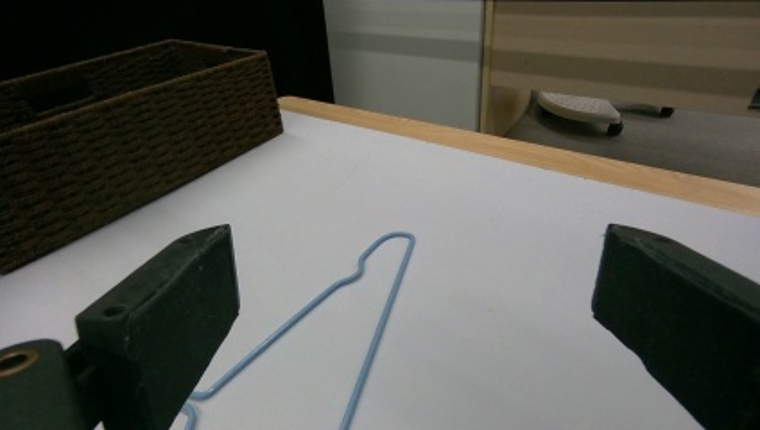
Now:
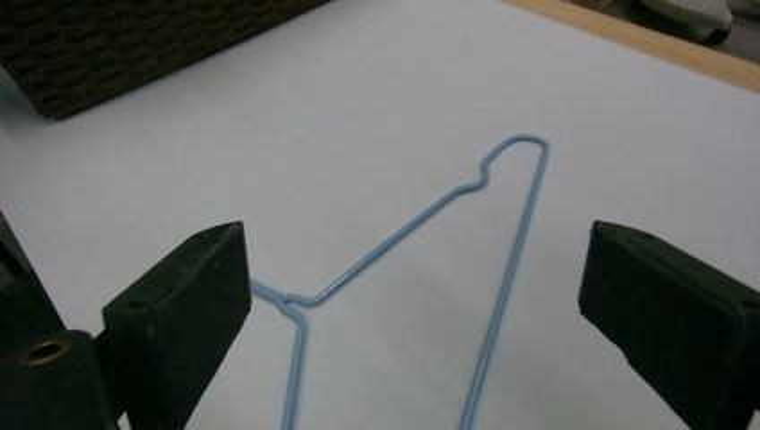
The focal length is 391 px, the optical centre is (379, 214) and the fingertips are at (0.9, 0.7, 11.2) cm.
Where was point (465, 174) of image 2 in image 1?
[344, 269]
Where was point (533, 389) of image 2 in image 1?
out of view
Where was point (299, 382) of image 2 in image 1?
out of view
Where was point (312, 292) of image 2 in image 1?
[206, 386]
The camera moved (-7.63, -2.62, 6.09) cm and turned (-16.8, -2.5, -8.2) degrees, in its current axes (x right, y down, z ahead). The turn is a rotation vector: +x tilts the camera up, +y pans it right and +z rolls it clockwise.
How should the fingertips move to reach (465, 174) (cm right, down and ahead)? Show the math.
Match in image 1: (344, 269)
Lens distortion: small
Corrected for the turn = (344, 269) rotated by (16.8, 2.5, 8.2) degrees = (362, 150)
Shift in x = 362 - 465 = -103 px
Pixels from centre = 362 - 379 = -17 px
Depth = (focal length · move right - pixels from centre · move ahead) / shift = (391 · (-7.63) - (-17) · 6.09) / (-103) = (-2983.33 - (-103.53)) / (-103) = -2879.8 / (-103) = 28.0 cm
Right of the camera = (x - centre x) · depth / focal length = (465 - 379) · 28.0 / 391 = 6.2 cm
Down from the camera = (y - centre y) · depth / focal length = (174 - 214) · 28.0 / 391 = -2.9 cm
Offset = (right, down, depth) - fingertips = (6.2, -2.9, 28.0) - (0.9, 0.7, 11.2) = (5.3, -3.6, 16.8) cm
If I closed now, would that point be between the fingertips? no
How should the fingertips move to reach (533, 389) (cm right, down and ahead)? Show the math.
Match in image 1: out of view, so can't triangulate
Depth ≈ 19.3 cm
Right of the camera = (x - centre x) · depth / focal length = (533 - 379) · 19.3 / 391 = 7.6 cm
Down from the camera = (y - centre y) · depth / focal length = (389 - 214) · 19.3 / 391 = 8.6 cm
Offset = (right, down, depth) - fingertips = (7.6, 8.6, 19.3) - (0.9, 0.7, 11.2) = (6.7, 7.9, 8.1) cm
If I closed now, would that point be between the fingertips? no
